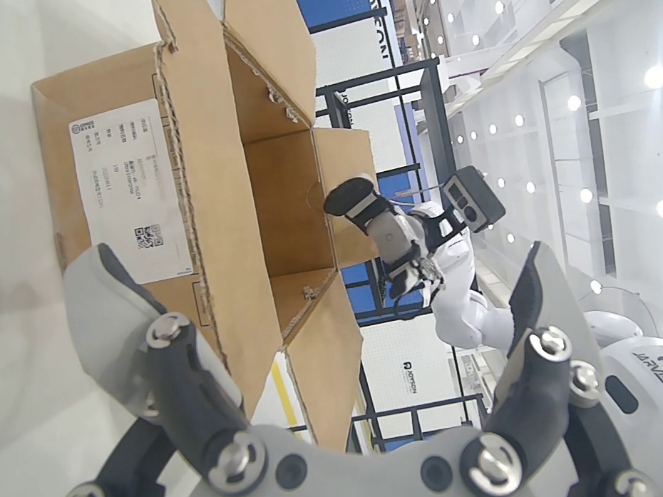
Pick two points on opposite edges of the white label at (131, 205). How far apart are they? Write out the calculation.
Physical size: about 12.8 cm
Endpoints: (110, 109), (148, 282)
Apparent size = sqrt((148 - 110)^2 + (282 - 109)^2) = 177 px
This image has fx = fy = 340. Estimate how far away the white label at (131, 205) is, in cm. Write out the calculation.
Depth = focal length * physical size / apparent size = 340 * 12.8 / 177 = 24.6 cm
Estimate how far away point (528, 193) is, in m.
6.082
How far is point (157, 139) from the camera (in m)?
0.240
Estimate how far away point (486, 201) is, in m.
0.363
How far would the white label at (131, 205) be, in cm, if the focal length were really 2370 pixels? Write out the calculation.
Depth = focal length * physical size / apparent size = 2370 * 12.8 / 177 = 171.4 cm
